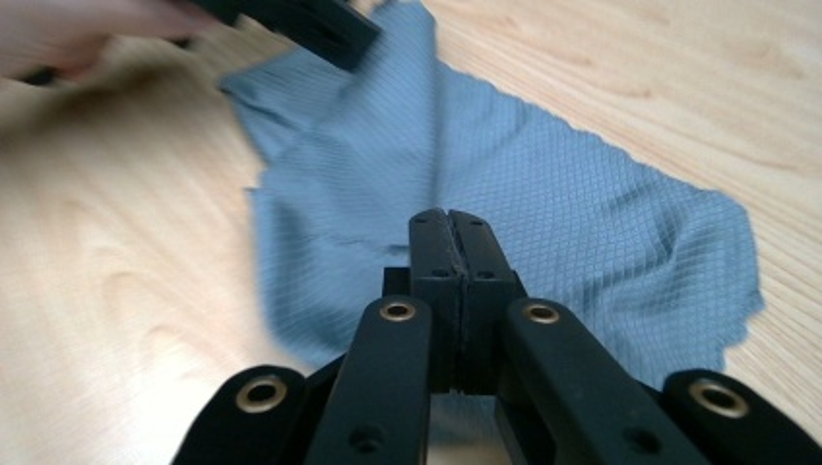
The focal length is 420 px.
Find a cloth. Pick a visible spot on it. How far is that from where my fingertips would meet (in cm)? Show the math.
Where the fingertips would meet: pixel (443, 256), depth ~ 11.2 cm
Cloth: pixel (582, 212), depth ~ 16.5 cm
Ahead = object depth - fingertip depth = 16.5 - 11.2 = 5.3 cm
Right of the fingertips ~ 5.9 cm
Down from the fingertips ~ -1.4 cm
Straight-line distance = sqrt(ahead**2 + right**2 + down**2) = sqrt(5.3**2 + 5.9**2 + (-1.4)**2) = 8.1 cm
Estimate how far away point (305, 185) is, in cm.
17.0
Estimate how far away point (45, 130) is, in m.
0.195
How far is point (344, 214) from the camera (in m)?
0.163
